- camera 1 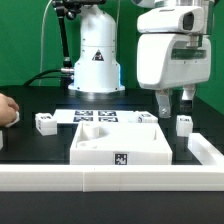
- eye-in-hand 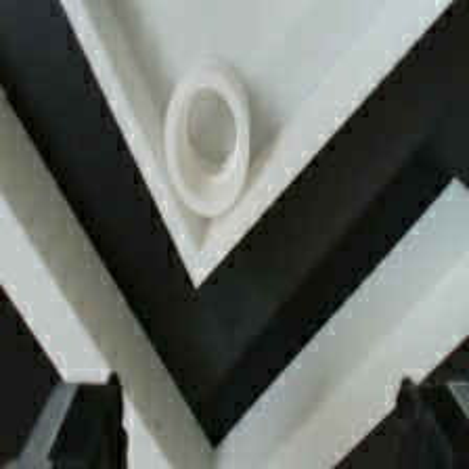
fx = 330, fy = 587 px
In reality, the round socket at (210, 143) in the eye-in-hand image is 36 mm wide.
